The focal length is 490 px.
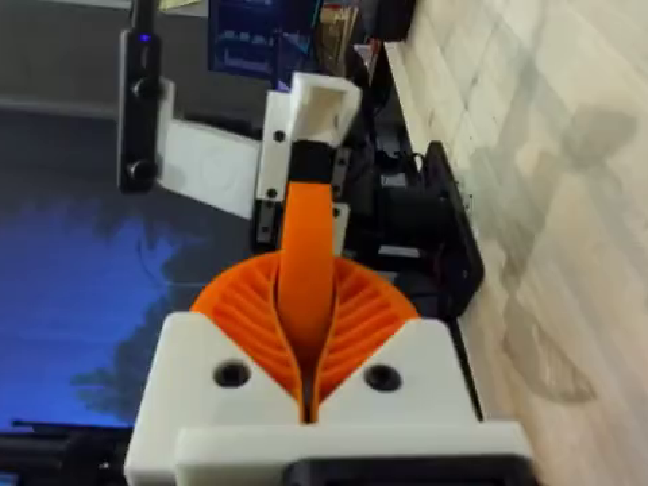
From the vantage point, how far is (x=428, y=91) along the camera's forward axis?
0.612 meters

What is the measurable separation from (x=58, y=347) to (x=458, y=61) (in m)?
2.350

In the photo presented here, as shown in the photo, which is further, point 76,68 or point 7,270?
point 76,68

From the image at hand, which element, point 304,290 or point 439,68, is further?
point 439,68

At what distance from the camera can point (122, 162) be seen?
15.03 inches

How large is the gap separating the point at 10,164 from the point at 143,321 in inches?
55.42

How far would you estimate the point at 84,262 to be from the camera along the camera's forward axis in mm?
2593

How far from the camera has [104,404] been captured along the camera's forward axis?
2.166m

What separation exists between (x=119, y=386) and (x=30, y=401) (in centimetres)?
37.2

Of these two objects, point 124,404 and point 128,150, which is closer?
point 128,150

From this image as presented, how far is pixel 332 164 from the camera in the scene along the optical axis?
1.130 feet

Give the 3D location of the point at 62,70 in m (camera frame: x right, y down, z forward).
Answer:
(-1.644, -1.086, 2.991)

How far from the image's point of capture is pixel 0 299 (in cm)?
236.6

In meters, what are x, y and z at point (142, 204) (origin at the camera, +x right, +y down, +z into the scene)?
(-1.097, -0.233, 2.914)

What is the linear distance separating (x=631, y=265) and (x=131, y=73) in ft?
1.121

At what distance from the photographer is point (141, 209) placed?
2885 millimetres

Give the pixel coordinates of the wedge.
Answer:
[305, 222]

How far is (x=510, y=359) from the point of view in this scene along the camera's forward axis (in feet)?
1.223
